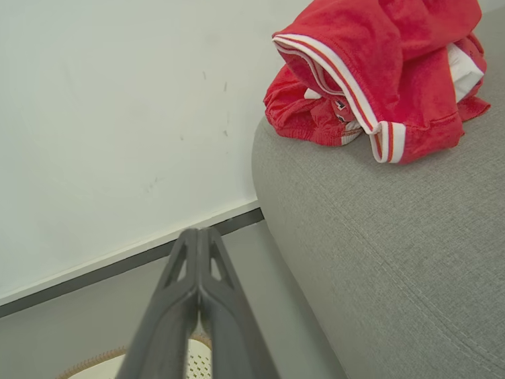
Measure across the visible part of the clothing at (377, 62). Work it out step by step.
Physical span ≈ 16.7 cm
Endpoints: (285, 62), (485, 62)
Span in the image = 485 − 285 = 200 px
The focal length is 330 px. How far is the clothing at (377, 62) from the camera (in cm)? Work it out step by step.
Distance = focal length × physical span / span in the image = 330 × 16.7 / 200 = 27.6 cm
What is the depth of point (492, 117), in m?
0.28
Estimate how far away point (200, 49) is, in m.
0.58
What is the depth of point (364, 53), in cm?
26.5
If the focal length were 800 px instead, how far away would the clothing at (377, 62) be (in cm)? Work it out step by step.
Distance = focal length × physical span / span in the image = 800 × 16.7 / 200 = 66.8 cm
